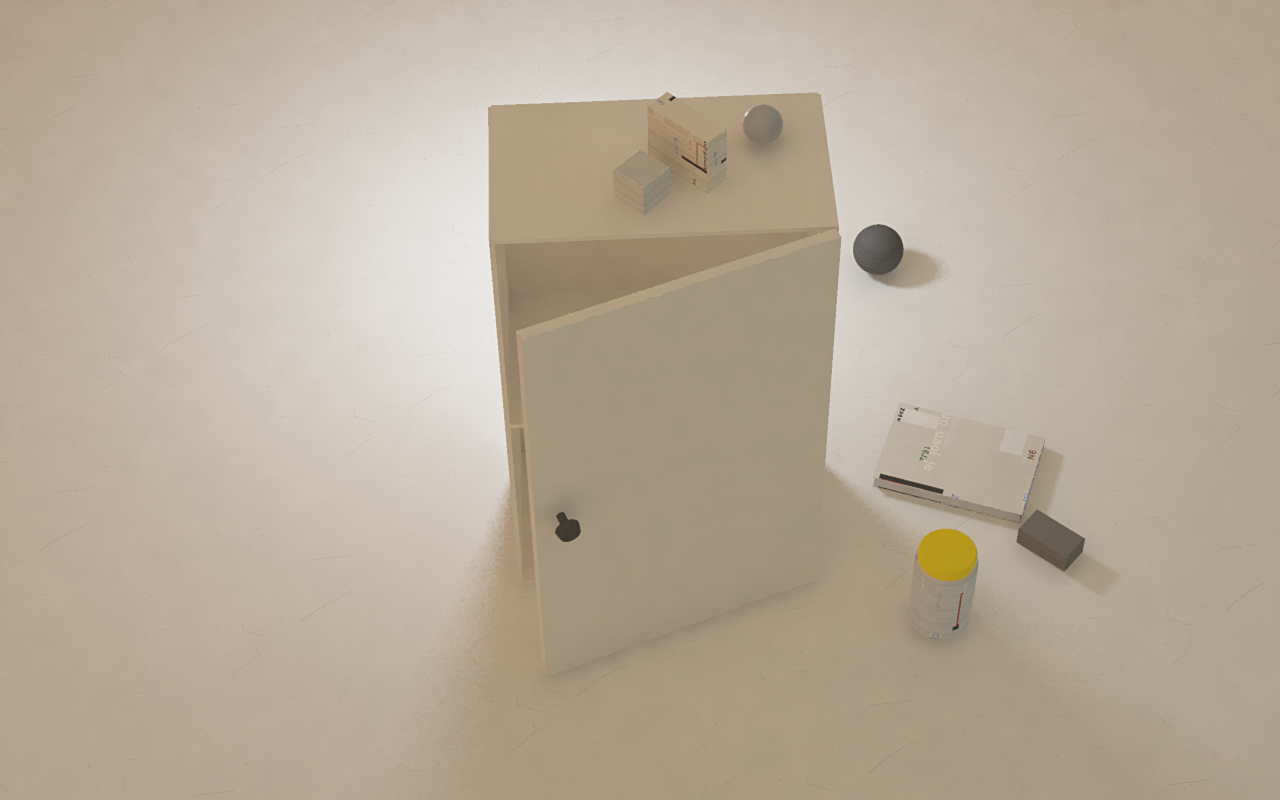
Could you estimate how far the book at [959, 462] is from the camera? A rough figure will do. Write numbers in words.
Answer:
Two hundred ninety-five centimetres.
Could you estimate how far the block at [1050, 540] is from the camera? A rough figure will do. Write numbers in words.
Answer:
Two hundred eighty-six centimetres.
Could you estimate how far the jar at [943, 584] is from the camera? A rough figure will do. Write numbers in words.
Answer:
Two hundred seventy-two centimetres.
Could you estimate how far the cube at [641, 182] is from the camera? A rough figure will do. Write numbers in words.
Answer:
Two hundred forty-two centimetres.
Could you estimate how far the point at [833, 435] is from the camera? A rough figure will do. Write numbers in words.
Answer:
Three hundred one centimetres.
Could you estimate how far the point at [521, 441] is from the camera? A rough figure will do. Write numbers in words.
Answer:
Two hundred ninety-seven centimetres.
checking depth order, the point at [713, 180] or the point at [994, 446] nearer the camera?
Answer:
The point at [713, 180].
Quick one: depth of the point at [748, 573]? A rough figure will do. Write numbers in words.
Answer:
Two hundred seventy-nine centimetres.
